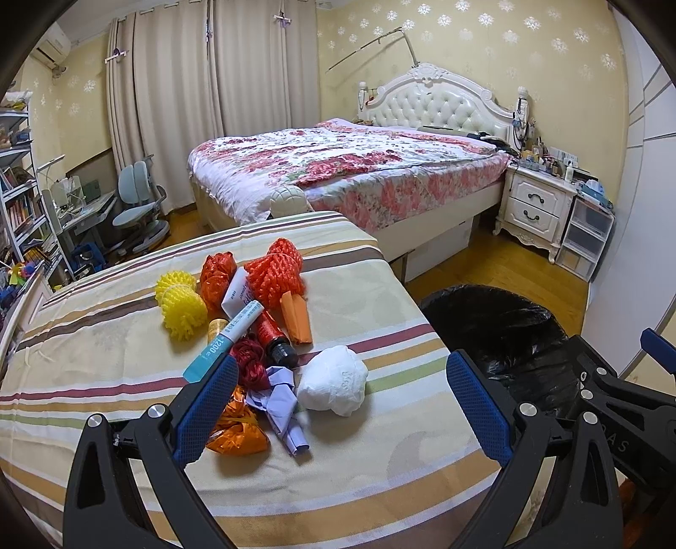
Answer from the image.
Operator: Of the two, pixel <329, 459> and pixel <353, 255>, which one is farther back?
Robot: Pixel <353, 255>
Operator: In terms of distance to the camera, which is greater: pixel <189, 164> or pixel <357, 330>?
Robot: Pixel <189, 164>
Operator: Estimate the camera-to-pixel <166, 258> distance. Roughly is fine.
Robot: Roughly 38 cm
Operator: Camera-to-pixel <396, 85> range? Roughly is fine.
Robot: Roughly 202 cm
